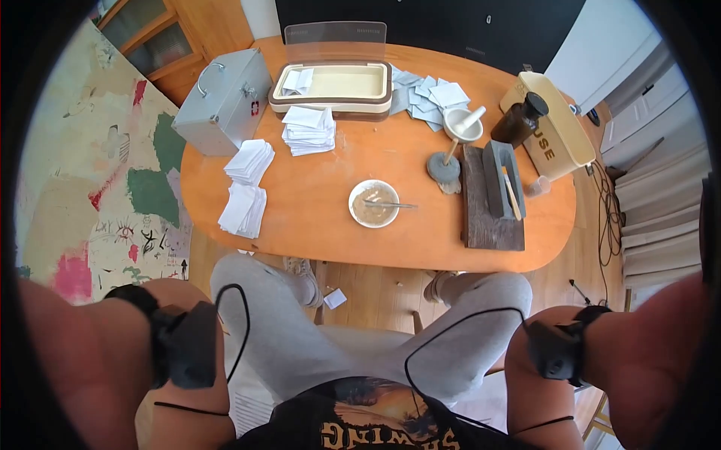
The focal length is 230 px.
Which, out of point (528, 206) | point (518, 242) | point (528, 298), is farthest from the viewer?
point (528, 206)

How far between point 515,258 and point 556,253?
0.519 ft

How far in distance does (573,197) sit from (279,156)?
2.759ft

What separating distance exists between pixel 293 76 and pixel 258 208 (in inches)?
13.18

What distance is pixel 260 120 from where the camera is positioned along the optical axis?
490 millimetres

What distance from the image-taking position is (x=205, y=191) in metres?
0.452

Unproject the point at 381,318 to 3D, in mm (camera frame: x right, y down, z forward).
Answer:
(70, 416, 1043)

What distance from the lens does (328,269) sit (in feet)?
3.514

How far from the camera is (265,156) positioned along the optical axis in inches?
17.33

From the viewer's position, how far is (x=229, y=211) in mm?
404

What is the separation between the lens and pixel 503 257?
45.8cm

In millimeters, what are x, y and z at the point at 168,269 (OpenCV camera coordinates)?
(-1068, 203, 883)

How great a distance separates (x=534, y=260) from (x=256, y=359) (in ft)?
2.140

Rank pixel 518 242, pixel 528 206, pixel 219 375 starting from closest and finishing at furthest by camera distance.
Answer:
pixel 219 375
pixel 518 242
pixel 528 206

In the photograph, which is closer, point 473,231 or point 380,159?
point 473,231

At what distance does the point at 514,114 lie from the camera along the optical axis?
398 mm

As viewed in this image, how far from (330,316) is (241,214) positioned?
0.795 meters

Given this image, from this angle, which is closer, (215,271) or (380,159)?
(215,271)

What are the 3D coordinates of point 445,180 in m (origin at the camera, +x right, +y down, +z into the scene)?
(0.165, -0.108, 0.454)

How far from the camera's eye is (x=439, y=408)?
0.236m

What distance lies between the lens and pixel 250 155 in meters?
0.416

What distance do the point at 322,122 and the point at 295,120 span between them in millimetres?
55

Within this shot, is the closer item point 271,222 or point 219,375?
point 219,375
